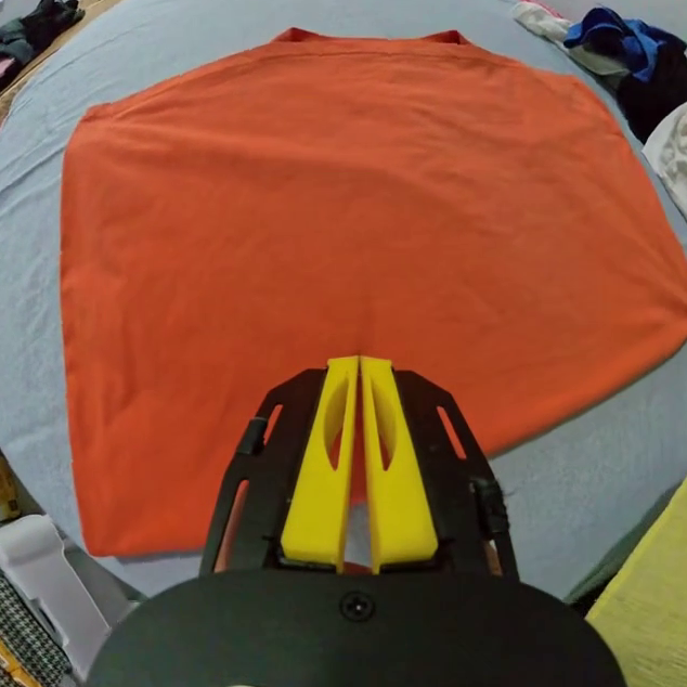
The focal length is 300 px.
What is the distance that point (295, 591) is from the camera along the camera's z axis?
4.5 cm

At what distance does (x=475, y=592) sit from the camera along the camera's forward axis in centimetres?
4.2

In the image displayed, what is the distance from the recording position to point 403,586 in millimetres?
45

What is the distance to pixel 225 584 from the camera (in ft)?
0.148

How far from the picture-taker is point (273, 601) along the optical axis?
0.043 m

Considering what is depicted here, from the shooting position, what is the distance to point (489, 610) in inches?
1.50
